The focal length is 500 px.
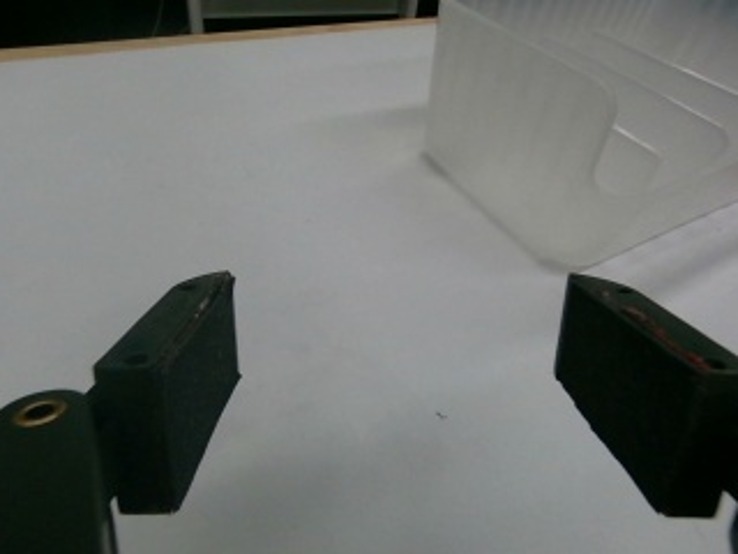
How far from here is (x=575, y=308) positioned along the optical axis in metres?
0.095

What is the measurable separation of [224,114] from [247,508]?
243mm

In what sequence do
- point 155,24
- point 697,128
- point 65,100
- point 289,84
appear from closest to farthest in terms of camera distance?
point 697,128 → point 65,100 → point 289,84 → point 155,24

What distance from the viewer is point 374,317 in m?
0.212

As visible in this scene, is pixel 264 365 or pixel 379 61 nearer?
pixel 264 365

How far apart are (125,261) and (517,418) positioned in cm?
17.5

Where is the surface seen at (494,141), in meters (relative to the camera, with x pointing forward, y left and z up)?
(0.246, -0.061, 0.066)

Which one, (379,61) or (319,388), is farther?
(379,61)

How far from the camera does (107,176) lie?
25.5cm

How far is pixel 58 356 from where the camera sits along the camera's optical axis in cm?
17.9

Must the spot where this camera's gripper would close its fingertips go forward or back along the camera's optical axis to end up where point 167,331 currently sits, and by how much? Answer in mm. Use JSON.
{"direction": "back", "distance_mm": 39}

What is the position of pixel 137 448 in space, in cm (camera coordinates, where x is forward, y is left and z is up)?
(6.7, 3.2, -2.4)

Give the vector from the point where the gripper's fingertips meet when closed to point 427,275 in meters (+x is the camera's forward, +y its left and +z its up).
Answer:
(0.122, -0.021, 0.007)

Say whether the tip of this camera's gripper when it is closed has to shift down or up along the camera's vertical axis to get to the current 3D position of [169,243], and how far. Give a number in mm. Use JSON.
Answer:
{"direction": "up", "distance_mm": 22}

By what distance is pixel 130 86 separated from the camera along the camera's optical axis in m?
0.324

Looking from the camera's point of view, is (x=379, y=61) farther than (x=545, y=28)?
Yes

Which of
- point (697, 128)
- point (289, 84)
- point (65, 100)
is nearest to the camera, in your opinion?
point (697, 128)

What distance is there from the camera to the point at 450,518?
158 mm

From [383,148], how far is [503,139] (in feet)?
0.290

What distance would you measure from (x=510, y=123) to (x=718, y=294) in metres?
0.136

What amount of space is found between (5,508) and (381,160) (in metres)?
0.271

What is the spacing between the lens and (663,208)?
0.791 ft

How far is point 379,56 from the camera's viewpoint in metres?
0.409

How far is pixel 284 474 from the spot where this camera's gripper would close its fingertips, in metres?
0.082

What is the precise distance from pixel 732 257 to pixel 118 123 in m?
0.356

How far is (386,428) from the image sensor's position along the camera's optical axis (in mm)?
177

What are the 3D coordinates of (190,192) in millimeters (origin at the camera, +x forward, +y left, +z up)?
(254, 93, 44)
